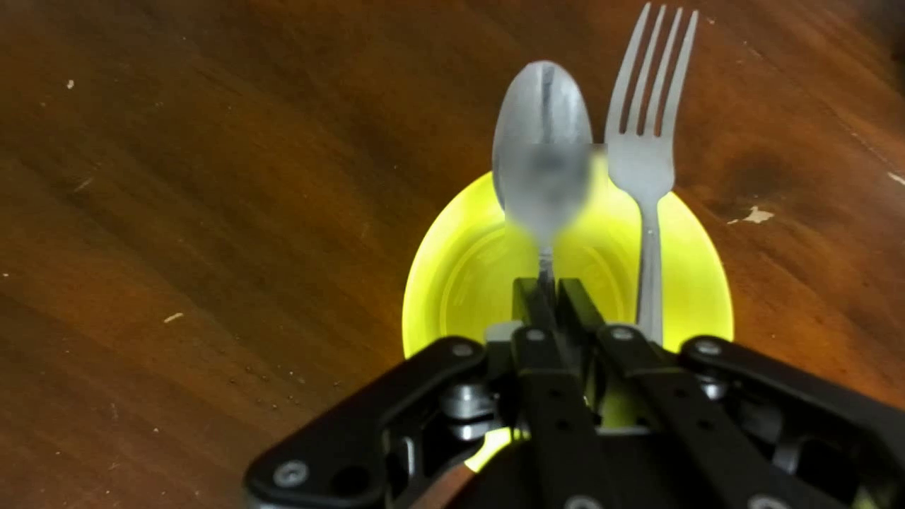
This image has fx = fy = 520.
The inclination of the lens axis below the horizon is 79°.
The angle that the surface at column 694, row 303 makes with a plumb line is 70°.
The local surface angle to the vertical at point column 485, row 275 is 89°.
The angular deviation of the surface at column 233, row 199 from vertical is 90°.
